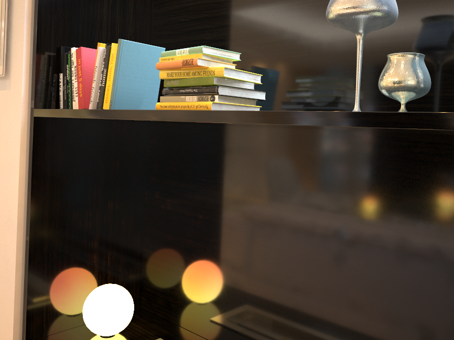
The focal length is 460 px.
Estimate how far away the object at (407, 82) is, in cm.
113.3
